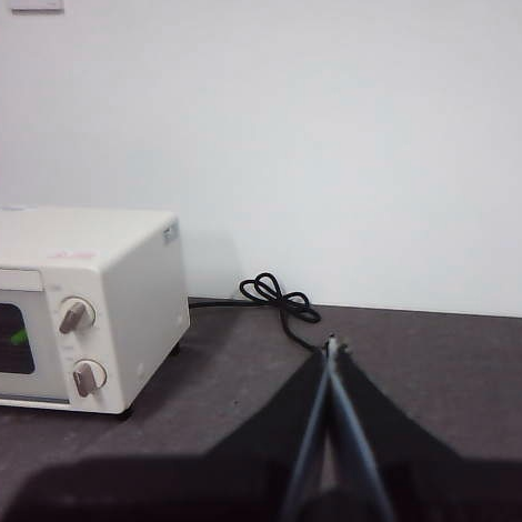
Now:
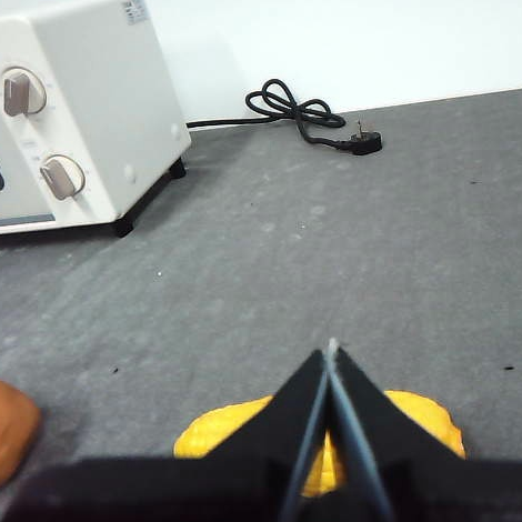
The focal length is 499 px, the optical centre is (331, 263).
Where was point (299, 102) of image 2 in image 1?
[284, 293]
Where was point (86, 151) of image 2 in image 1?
[114, 360]
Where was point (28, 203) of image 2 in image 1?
[50, 387]
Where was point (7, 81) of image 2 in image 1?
[69, 312]
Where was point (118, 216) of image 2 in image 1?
[125, 408]
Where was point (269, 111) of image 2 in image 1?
[257, 298]
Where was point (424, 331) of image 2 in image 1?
out of view
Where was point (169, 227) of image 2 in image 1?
[163, 416]
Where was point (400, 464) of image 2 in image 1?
on the gripper
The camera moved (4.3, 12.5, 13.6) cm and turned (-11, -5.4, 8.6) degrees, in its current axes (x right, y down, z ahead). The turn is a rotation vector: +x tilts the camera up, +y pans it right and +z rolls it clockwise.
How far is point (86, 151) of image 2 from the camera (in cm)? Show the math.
In image 1: (114, 360)
Lens distortion: small
Without the rotation = (114, 360) rotated by (11, 5.4, -8.6) degrees = (181, 288)
Disparity in y = 288 − 151 = 137 px
Pixels from centre = 288 − 263 = 25 px
Depth = (focal length × move down − pixels from centre × move ahead) / disparity = (499 × 12.5 − 25 × 13.6) / 137 = (6237.5 − 340) / 137 = 5897.5 / 137 = 43.0 cm
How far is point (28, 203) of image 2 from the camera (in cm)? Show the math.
In image 1: (50, 387)
Lens distortion: small
Without the rotation = (50, 387) rotated by (11, 5.4, -8.6) degrees = (130, 320)
Disparity in y = 320 − 203 = 117 px
Pixels from centre = 320 − 263 = 57 px
Depth = (focal length × move down − pixels from centre × move ahead) / disparity = (499 × 12.5 − 57 × 13.6) / 117 = (6237.5 − 775.2) / 117 = 5462.3 / 117 = 46.7 cm
